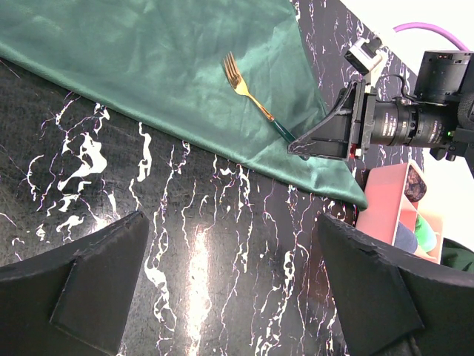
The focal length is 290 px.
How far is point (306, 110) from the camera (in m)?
0.493
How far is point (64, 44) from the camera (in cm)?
26.6
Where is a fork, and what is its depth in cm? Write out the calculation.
Position in the image: (238, 83)
Edge pixels: (223, 59), (282, 137)
Apparent span = sqrt((282 - 223)**2 + (137 - 59)**2) = 98 px
True span ~ 14.2 cm
Distance = focal length * true span / apparent span = 290 * 14.2 / 98 = 42.0 cm
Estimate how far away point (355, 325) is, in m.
0.104
